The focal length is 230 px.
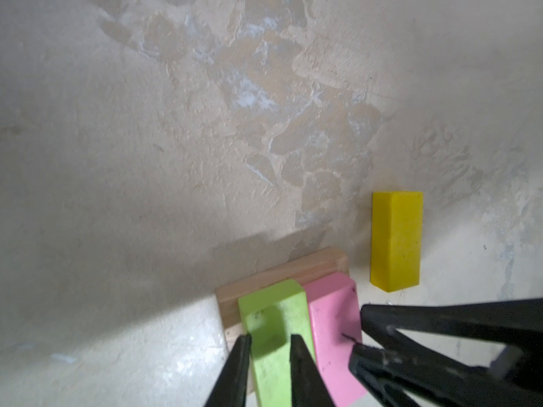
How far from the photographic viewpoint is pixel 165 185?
0.107 m

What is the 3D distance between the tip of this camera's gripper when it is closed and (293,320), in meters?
0.015

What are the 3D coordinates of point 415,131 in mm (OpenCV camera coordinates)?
(106, -50, 166)

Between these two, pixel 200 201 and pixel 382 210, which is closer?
pixel 200 201

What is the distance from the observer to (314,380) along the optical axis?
0.067m

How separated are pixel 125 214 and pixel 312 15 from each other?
0.140 metres

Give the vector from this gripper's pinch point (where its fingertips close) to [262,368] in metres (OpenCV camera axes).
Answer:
(-0.003, 0.019, 0.006)

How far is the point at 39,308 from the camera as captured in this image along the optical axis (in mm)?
94

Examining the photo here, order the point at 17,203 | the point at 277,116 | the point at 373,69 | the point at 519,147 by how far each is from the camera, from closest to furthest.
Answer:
1. the point at 17,203
2. the point at 277,116
3. the point at 373,69
4. the point at 519,147

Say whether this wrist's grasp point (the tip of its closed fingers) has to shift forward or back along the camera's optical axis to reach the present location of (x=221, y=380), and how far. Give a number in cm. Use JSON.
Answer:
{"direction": "back", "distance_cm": 2.8}

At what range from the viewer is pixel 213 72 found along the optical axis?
0.363 feet

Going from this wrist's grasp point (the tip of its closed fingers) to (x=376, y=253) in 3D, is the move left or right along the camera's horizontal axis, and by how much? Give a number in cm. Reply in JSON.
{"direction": "right", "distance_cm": 7.2}

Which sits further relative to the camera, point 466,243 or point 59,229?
point 466,243

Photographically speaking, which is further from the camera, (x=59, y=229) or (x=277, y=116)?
(x=277, y=116)

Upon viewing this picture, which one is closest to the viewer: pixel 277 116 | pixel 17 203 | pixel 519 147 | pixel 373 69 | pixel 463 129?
pixel 17 203

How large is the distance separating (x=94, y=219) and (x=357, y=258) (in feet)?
0.488

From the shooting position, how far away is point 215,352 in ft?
0.406

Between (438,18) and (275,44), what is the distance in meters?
0.140

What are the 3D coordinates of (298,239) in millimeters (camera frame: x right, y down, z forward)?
(16, 20, 137)

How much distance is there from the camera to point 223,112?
0.374 ft

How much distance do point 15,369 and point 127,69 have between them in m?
0.124

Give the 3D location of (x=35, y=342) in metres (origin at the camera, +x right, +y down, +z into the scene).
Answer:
(-0.097, 0.053, 0.095)

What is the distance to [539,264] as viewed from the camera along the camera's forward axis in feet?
0.842

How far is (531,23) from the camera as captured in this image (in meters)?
0.213

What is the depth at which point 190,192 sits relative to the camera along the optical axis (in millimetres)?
112

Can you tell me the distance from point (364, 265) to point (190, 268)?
4.46 inches

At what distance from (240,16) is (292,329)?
0.145 m
